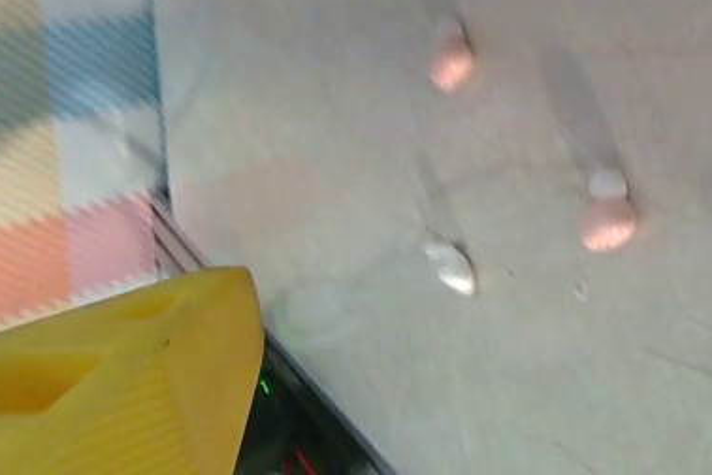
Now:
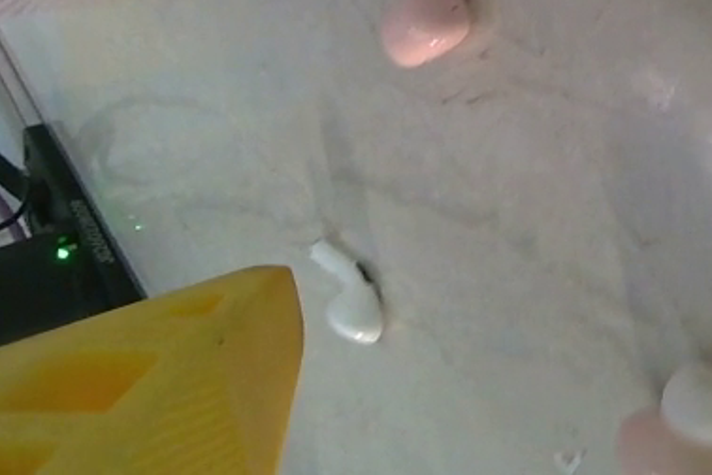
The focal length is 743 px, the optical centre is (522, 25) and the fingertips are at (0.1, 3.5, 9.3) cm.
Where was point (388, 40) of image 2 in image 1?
[434, 75]
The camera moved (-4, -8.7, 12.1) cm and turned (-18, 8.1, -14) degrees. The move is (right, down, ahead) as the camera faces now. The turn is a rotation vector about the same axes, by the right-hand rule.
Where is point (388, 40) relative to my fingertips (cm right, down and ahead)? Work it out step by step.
Match in image 1: (434, 75)
Lens distortion: small
Without the rotation = (434, 75) rotated by (18, -8.1, 14) degrees = (340, -201)
Disparity in y = -201 - 40 = -241 px
Pixels from centre = -201 - 25 = -226 px
Depth = (focal length * move down - pixels from centre * move ahead) / disparity = (743 * (-8.7) - (-226) * 12.1) / (-241) = (-6464.1 - (-2734.6)) / (-241) = -3729.5 / (-241) = 15.5 cm
Right of the camera = (x - centre x) * depth / focal length = (388 - 522) * 15.5 / 743 = -2.8 cm
Down from the camera = (y - centre y) * depth / focal length = (40 - 25) * 15.5 / 743 = 0.3 cm
From the fingertips = (right, down, depth) - fingertips = (-2.8, 0.3, 15.5) - (0.1, 3.5, 9.3) = (-2.9, -3.2, 6.2) cm
If I closed now, would that point be between the fingertips? no
